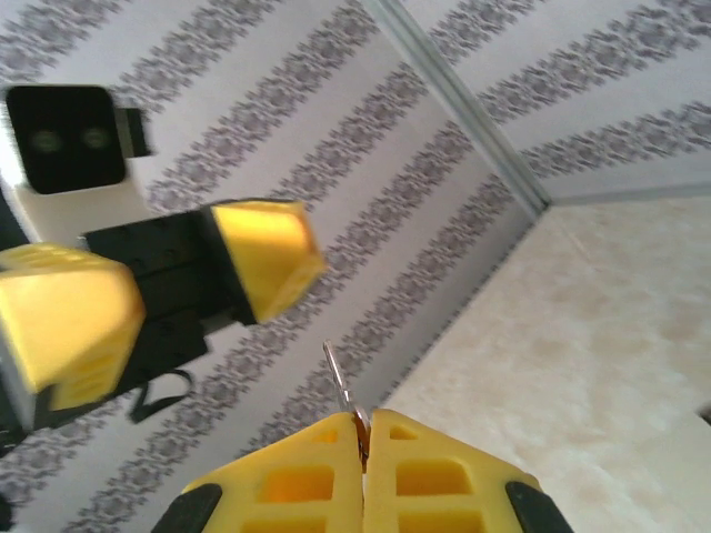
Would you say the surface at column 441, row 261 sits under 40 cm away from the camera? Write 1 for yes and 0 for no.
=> 0
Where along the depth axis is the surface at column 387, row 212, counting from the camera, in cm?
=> 78.9
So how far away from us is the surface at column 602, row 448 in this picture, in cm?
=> 40.8
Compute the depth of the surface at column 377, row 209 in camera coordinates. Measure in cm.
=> 78.3
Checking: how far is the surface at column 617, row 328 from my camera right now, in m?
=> 0.496
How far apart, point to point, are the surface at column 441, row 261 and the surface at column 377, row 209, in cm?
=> 16.1
